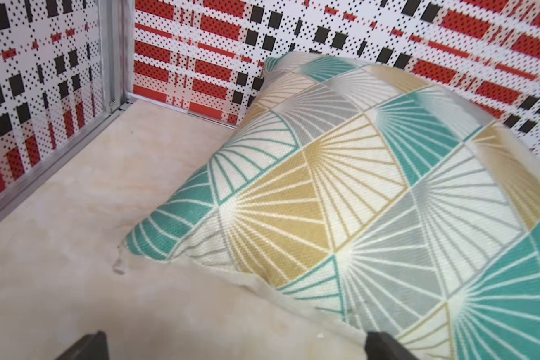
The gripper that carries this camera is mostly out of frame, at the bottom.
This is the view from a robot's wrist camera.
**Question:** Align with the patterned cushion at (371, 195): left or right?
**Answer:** right

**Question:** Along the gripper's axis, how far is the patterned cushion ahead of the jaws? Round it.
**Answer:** approximately 11 cm

